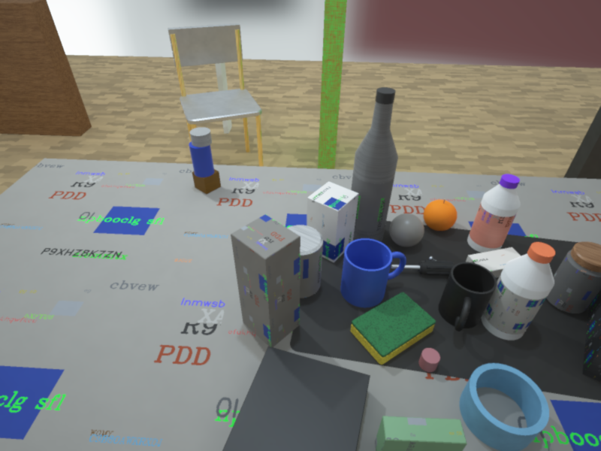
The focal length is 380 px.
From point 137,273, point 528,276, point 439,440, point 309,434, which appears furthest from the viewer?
point 137,273

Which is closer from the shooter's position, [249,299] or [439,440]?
[439,440]

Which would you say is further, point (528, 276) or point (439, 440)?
point (528, 276)

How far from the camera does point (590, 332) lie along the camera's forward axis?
59.1 cm

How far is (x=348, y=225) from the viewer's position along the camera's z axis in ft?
2.342

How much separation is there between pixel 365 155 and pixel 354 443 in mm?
432

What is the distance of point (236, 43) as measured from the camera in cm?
234.0

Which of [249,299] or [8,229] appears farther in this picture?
[8,229]

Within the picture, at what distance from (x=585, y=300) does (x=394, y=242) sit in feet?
1.068

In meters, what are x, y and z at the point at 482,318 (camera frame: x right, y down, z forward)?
(0.298, 0.152, 0.621)

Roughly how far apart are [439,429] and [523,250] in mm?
478

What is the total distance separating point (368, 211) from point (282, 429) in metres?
0.400

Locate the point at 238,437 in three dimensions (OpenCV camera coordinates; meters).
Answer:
(-0.073, 0.248, 0.445)

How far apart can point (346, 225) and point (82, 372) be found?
1.577 ft

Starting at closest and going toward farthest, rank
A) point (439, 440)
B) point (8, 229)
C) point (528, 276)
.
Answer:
1. point (439, 440)
2. point (528, 276)
3. point (8, 229)

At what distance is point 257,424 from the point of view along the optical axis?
1.498 ft

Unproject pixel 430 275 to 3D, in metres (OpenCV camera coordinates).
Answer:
(0.240, 0.093, 0.703)

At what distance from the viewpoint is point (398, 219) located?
2.421ft

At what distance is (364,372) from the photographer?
1.810 feet

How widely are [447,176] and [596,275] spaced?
0.457 metres

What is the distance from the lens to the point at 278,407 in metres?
0.472

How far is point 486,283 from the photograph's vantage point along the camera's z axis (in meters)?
0.605

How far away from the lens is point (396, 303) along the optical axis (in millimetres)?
618
